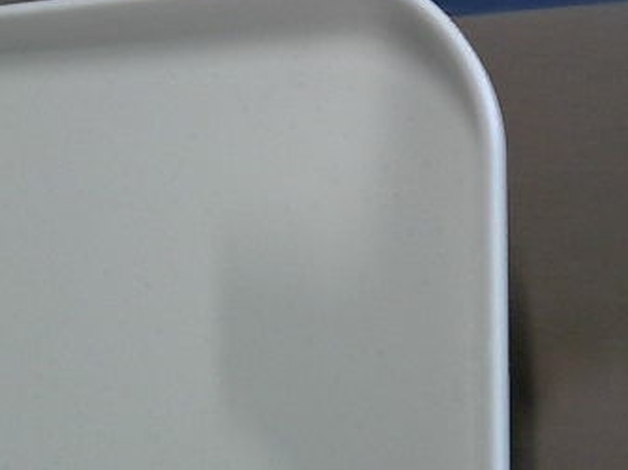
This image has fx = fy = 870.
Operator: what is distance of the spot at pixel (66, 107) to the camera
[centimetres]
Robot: approximately 22.6 centimetres
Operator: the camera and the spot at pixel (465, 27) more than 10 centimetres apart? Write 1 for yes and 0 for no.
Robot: 1
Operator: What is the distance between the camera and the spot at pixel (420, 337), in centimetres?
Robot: approximately 19.3 centimetres
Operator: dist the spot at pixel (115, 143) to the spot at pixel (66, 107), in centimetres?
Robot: approximately 1.8 centimetres
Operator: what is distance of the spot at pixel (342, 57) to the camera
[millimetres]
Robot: approximately 201 millimetres
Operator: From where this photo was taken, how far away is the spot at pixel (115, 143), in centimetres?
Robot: approximately 22.0 centimetres
